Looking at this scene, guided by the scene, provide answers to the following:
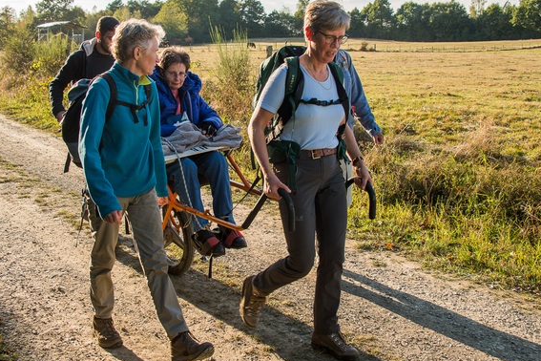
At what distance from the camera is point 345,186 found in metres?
3.77

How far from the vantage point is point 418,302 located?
15.1ft

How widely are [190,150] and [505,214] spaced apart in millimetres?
3846

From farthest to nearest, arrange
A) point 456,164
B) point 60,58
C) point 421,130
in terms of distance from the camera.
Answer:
point 60,58, point 421,130, point 456,164

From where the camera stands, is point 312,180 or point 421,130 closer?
point 312,180

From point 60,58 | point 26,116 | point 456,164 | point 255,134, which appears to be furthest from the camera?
point 60,58

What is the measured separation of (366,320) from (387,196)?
3.24m

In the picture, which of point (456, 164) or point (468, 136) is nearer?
point (456, 164)

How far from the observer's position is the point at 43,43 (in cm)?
1932

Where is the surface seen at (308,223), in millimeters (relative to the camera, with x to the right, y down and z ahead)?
(230, 261, 3529)

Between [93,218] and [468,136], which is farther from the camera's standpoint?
[468,136]

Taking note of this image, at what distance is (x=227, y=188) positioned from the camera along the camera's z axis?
4.93 meters

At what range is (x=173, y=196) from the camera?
15.7 feet

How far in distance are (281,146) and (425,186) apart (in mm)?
4300

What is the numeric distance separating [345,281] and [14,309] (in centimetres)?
261

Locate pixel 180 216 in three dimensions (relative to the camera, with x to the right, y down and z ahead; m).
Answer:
(-0.76, 0.30, 4.97)

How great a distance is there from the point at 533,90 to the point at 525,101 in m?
3.00

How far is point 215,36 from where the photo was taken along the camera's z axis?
12100 millimetres

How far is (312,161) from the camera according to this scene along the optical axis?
3484mm

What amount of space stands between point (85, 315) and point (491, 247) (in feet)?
12.1

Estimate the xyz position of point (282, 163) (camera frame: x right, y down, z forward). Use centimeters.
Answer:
(8, -10, 354)

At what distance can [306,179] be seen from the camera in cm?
349

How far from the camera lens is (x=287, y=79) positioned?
3335 mm
